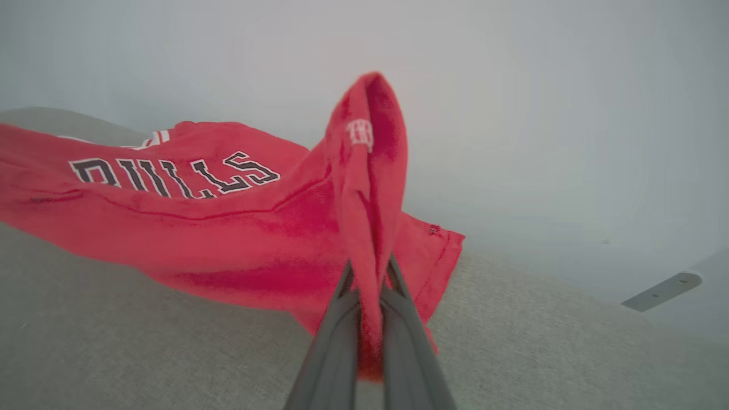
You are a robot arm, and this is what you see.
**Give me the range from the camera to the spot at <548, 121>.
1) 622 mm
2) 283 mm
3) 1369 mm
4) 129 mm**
2)

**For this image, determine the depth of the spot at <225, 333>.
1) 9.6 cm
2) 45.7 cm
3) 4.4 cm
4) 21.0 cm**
4)

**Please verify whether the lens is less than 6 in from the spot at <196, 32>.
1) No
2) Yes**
1)

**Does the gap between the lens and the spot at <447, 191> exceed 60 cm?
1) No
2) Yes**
1)

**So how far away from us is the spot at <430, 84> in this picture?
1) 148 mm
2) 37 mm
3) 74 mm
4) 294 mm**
4)

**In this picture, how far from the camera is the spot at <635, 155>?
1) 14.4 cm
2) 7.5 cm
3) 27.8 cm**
3)

